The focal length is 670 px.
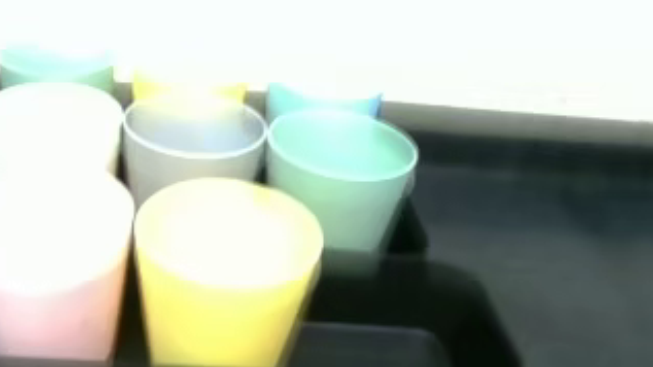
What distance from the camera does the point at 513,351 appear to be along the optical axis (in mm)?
310

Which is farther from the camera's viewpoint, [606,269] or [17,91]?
[606,269]

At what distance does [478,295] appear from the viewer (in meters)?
0.348

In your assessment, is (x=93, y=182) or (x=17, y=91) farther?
(x=17, y=91)

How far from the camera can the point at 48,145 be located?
326mm

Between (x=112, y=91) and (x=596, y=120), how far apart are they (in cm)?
39.7

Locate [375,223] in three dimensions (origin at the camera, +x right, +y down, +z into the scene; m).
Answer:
(0.025, 0.022, 0.367)

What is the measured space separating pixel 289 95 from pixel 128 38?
0.139 meters

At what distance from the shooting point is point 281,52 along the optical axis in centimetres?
50.7

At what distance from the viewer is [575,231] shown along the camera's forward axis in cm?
51.3

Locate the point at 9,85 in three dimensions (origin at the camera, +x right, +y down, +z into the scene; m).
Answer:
(-0.194, -0.062, 0.390)

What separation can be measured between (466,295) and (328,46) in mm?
239

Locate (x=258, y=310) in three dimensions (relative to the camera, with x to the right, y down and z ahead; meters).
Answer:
(-0.026, 0.049, 0.256)

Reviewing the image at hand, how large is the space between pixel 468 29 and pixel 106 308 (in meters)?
0.380

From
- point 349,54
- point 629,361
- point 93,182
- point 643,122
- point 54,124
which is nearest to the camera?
point 93,182

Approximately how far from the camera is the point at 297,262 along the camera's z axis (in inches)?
11.53

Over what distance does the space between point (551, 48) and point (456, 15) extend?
0.273 feet

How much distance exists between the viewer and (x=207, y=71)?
0.440m

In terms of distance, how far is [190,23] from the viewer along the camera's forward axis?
1.569 feet

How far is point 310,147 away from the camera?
1.329 feet

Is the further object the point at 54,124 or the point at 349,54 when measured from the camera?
the point at 349,54

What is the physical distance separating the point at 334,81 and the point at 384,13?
9.3 cm

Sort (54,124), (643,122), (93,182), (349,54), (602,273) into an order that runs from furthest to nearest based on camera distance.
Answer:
(643,122)
(349,54)
(602,273)
(54,124)
(93,182)
